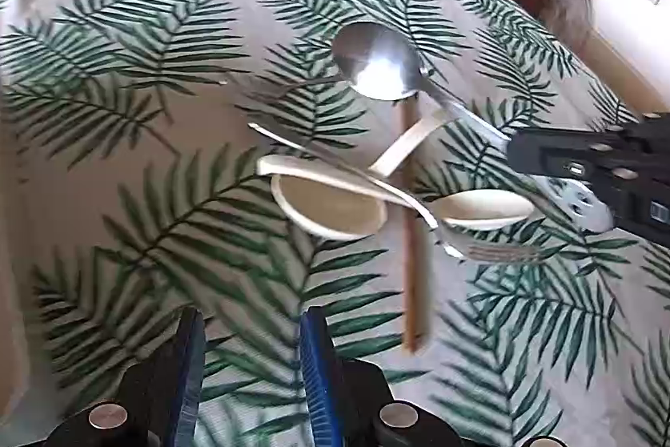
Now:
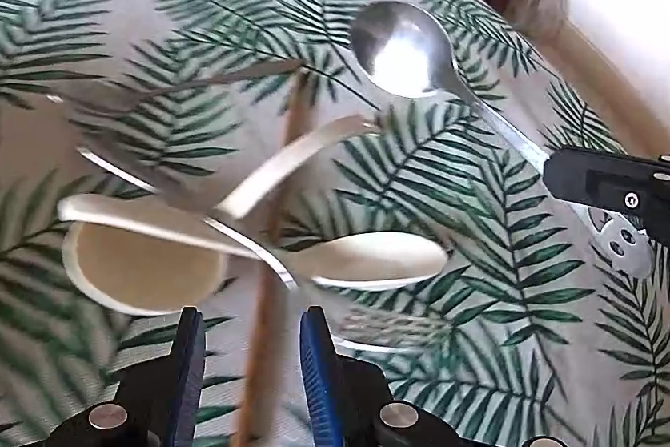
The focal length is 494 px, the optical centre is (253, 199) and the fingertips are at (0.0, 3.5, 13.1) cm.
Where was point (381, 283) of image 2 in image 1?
[490, 224]
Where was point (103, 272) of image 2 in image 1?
[308, 208]
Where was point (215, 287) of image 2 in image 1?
[381, 225]
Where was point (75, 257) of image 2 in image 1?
[283, 197]
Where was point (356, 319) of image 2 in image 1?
[476, 251]
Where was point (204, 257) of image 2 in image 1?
[369, 202]
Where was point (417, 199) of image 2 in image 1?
[502, 169]
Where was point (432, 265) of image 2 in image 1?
[523, 212]
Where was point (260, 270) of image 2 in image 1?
[404, 215]
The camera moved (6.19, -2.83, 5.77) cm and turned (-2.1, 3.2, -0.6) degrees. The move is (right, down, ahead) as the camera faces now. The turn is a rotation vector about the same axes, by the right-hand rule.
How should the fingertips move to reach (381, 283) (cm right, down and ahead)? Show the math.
Match in image 1: (490, 224)
Lens distortion: too large to triangulate
Depth by eye ≈ 19.3 cm
Right of the camera ≈ 5.2 cm
Down from the camera ≈ 3.4 cm
From the fingertips = (right, down, depth) - fingertips = (5.2, 3.4, 19.3) - (0.0, 3.5, 13.1) = (5.2, -0.1, 6.2) cm
Between the fingers? no
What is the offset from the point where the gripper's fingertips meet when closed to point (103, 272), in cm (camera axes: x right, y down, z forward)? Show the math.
Match in image 1: (308, 208)
Lens distortion: small
Without the rotation = (308, 208) rotated by (2.1, -3.2, 0.6) degrees = (280, 190)
Shift in x = 280 - 103 = 177 px
Pixels from centre = 280 - 253 = 27 px
Depth = (focal length × move right - pixels from centre × move ahead) / shift = (494 × 6.19 - 27 × 5.77) / 177 = (3057.86 - 155.79) / 177 = 2902.07 / 177 = 16.4 cm
Right of the camera ≈ -5.2 cm
Down from the camera ≈ 2.5 cm
From the fingertips = (right, down, depth) - fingertips = (-5.2, 2.5, 16.4) - (0.0, 3.5, 13.1) = (-5.2, -1.0, 3.3) cm
Between the fingers? no
